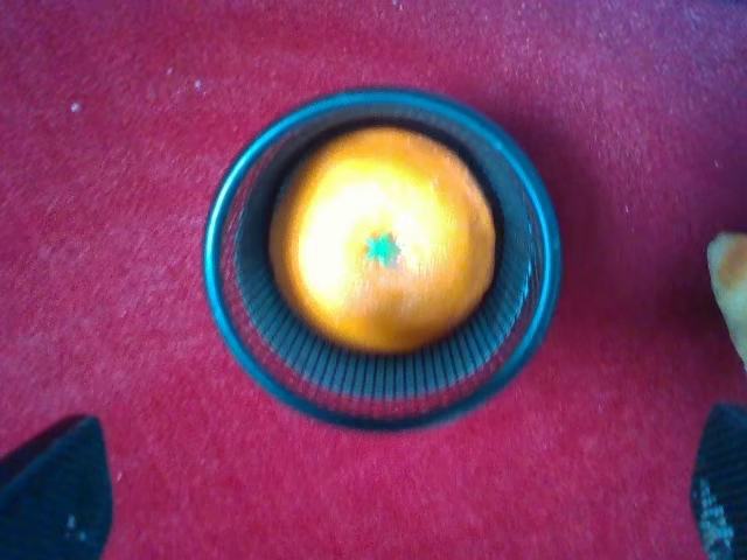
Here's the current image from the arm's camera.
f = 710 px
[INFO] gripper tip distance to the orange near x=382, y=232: 0.096m
